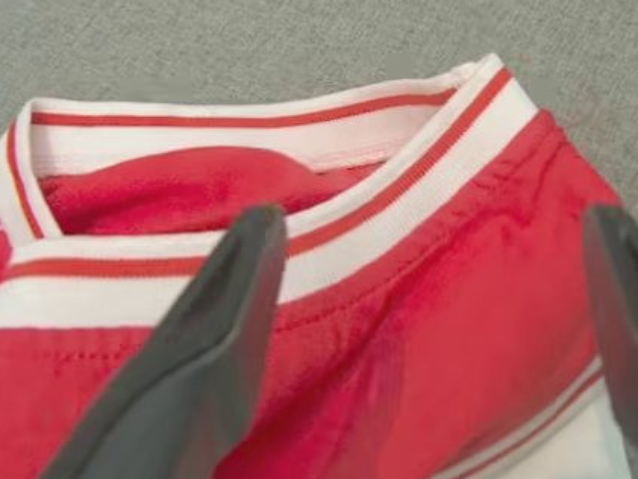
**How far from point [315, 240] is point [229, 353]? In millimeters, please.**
Approximately 75 mm.

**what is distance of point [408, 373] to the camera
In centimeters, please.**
The depth is 15.2 cm.

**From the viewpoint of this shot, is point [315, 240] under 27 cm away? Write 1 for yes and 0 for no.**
1

